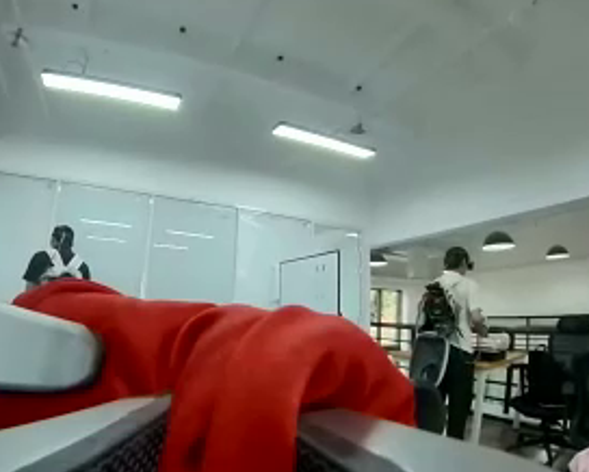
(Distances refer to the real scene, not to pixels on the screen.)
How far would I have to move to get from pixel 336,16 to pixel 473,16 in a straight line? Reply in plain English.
approx 1.36 m
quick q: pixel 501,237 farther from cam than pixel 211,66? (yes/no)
Yes.
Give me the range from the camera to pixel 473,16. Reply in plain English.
Close to 2.79 m.
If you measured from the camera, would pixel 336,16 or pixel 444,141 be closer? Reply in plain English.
Pixel 336,16 is closer to the camera.
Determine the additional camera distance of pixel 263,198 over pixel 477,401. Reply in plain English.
Approximately 1.91 m.
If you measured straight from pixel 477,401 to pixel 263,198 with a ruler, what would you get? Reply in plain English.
Estimated: 3.30 m.
